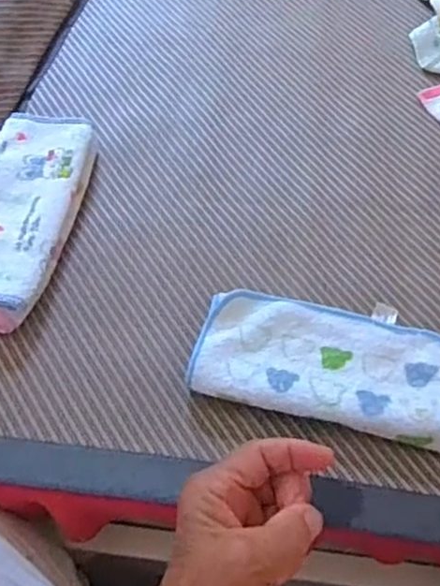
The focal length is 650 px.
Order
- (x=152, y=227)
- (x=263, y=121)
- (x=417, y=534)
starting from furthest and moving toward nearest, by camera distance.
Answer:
1. (x=263, y=121)
2. (x=152, y=227)
3. (x=417, y=534)

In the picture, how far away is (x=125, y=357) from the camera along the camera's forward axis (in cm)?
66.8

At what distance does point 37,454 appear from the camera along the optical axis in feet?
2.03

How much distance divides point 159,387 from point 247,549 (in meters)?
0.33

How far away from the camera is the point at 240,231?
29.42 inches

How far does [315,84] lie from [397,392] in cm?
45.6

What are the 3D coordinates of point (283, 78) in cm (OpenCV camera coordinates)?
(9.0, -30.6, 88.0)

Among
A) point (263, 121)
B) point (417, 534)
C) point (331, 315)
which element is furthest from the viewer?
point (263, 121)

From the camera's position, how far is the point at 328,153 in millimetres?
805

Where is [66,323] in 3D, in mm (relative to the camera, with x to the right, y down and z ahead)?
(-159, 28, 686)

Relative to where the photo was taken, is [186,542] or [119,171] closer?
[186,542]

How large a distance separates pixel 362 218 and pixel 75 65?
452 mm

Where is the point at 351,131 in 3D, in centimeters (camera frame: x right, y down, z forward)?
(17.2, -21.2, 81.8)

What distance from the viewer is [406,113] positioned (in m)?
0.81

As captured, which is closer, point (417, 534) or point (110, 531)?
point (417, 534)

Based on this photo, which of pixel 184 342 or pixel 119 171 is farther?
pixel 119 171

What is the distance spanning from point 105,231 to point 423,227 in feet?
1.21

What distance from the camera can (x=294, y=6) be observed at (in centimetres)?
94.5

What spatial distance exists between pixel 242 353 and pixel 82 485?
18.2 centimetres

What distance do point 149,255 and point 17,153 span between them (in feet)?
0.65

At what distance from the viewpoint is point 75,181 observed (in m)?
0.73

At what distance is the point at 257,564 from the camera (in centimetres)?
33.4

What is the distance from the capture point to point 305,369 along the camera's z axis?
24.84 inches
